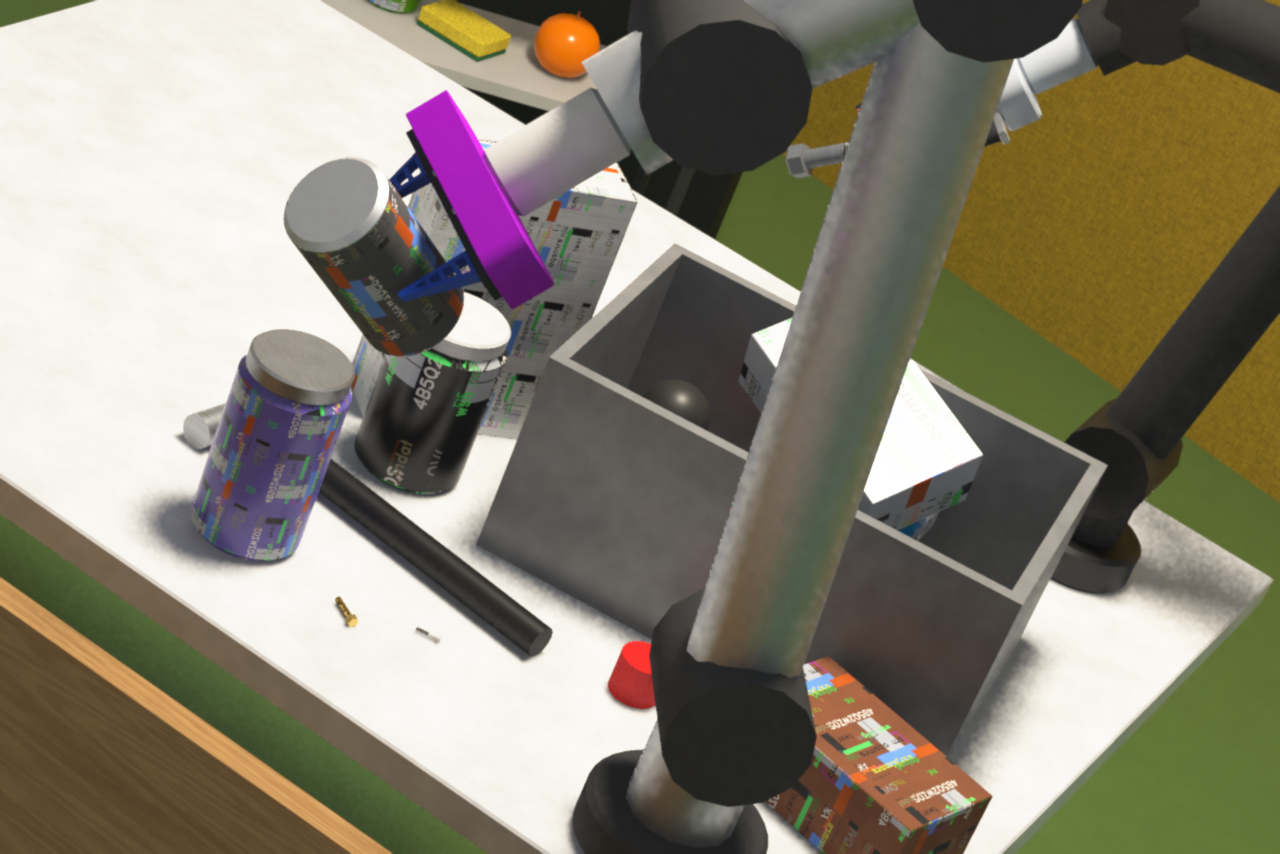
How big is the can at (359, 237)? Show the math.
Real size ≈ 13.1 cm
Edge pixels: (312, 171), (435, 344)
Size in the image = √((435 - 312)² + (344 - 171)²) = 212 px
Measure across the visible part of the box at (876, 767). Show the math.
Real size ≈ 11.2 cm
Edge pixels: (812, 843), (911, 727)
Size in the image = √((911 - 812)² + (843 - 727)²) = 153 px
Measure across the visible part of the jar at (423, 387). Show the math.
Real size ≈ 8.5 cm
Edge pixels: (380, 371), (486, 411)
Size in the image = √((486 - 380)² + (411 - 371)²) = 113 px
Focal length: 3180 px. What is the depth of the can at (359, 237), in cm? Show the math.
Depth = focal length · real size / size in the image = 3180 · 13.1 / 212 = 196.5 cm
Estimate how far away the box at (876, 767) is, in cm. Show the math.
Depth = focal length · real size / size in the image = 3180 · 11.2 / 153 = 232.8 cm
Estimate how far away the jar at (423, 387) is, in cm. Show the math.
Depth = focal length · real size / size in the image = 3180 · 8.5 / 113 = 239.2 cm
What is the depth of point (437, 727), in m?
2.152
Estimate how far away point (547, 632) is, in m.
2.255
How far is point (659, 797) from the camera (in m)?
2.068
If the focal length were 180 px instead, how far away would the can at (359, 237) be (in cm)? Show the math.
Depth = focal length · real size / size in the image = 180 · 13.1 / 212 = 11.1 cm
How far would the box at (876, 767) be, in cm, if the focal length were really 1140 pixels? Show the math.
Depth = focal length · real size / size in the image = 1140 · 11.2 / 153 = 83.5 cm
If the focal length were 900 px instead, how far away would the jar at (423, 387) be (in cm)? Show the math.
Depth = focal length · real size / size in the image = 900 · 8.5 / 113 = 67.7 cm
